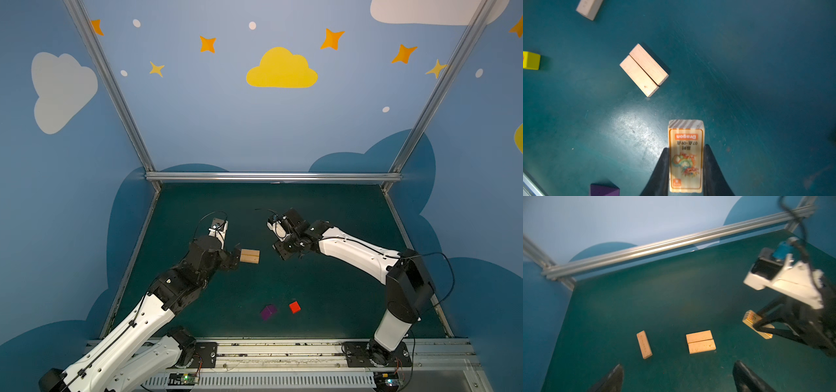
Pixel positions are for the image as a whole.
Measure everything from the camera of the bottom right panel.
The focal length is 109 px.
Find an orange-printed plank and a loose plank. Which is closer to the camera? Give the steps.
Orange-printed plank: at (750, 317), depth ≈ 23.1 cm
Loose plank: at (644, 344), depth ≈ 32.4 cm
Depths: 23.1 < 32.4
Closer to the camera: orange-printed plank
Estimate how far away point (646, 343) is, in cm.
32.5
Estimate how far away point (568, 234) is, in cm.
41.2
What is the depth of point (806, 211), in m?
0.519
